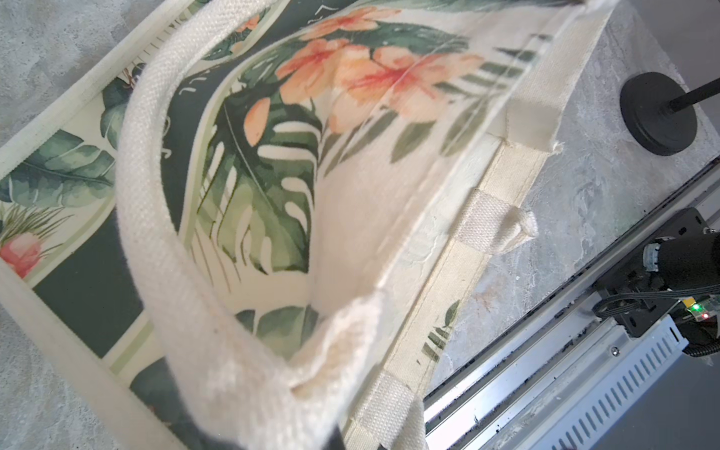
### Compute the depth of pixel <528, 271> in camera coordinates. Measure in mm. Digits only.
425

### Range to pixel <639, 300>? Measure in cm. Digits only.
44.2

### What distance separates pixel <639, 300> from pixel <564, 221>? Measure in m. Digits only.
0.109

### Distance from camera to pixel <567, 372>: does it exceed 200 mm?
Yes

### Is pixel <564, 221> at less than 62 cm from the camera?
Yes

